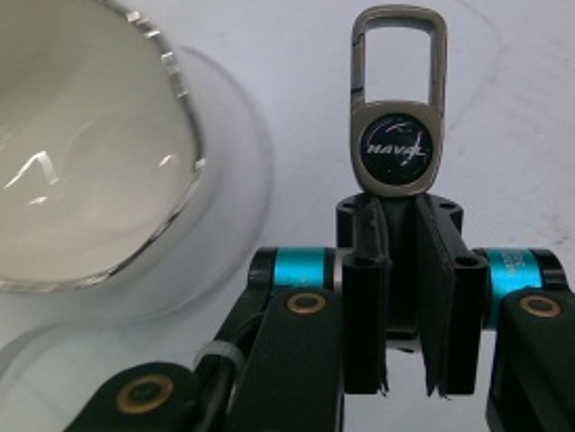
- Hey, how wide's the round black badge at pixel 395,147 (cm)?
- 1.9 cm.
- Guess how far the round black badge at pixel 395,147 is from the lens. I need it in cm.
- 11.9 cm.
